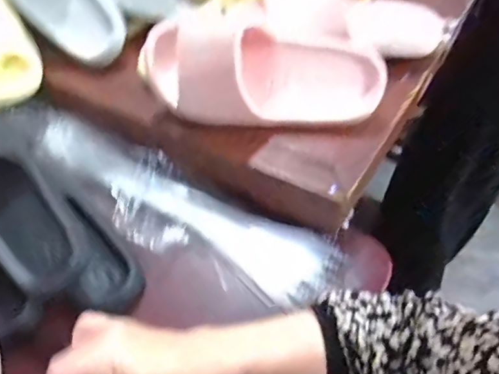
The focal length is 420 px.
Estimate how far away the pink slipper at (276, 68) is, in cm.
44.2
